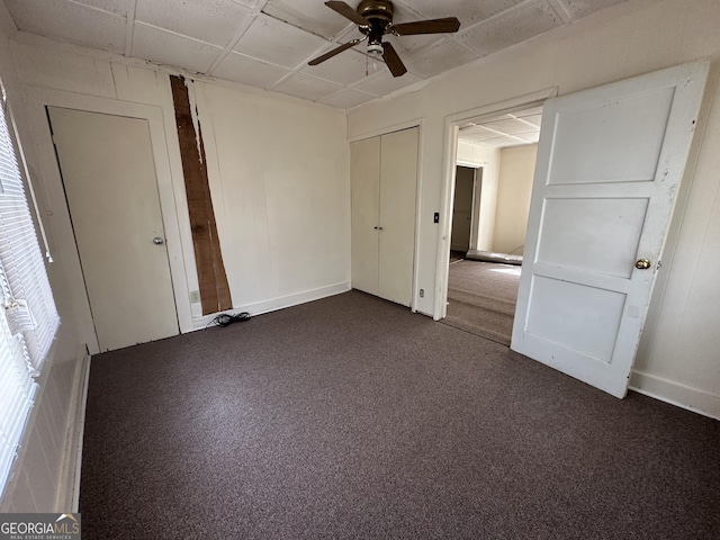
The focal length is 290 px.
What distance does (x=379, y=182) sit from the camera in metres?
3.60

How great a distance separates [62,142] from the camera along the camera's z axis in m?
2.22

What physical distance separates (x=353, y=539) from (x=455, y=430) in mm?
802

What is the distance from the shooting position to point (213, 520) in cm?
122

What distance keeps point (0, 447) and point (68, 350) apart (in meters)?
1.52

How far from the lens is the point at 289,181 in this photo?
11.3ft

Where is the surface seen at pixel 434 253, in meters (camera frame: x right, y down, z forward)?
(0.80, -0.17, 3.12)

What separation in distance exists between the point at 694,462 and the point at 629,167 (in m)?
1.63

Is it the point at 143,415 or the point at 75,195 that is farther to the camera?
the point at 75,195

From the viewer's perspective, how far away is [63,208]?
7.45 ft

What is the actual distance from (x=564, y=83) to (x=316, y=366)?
9.09 feet

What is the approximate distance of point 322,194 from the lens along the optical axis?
148 inches

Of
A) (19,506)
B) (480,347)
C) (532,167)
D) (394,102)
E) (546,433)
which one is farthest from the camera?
(532,167)

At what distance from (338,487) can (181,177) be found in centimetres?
280

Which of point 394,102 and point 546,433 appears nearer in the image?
point 546,433

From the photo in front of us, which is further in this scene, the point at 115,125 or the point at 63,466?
the point at 115,125

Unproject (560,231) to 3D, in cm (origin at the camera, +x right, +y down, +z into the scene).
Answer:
(147, -28, 213)

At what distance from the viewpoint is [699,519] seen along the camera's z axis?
1219 millimetres

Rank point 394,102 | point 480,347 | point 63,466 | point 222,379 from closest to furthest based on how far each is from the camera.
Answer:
point 63,466
point 222,379
point 480,347
point 394,102

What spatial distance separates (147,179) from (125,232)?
502 millimetres

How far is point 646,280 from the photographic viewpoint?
1.76 metres

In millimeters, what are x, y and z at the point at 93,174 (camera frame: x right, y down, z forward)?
(-2150, -768, 2355)

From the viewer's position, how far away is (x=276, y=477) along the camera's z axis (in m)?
1.42
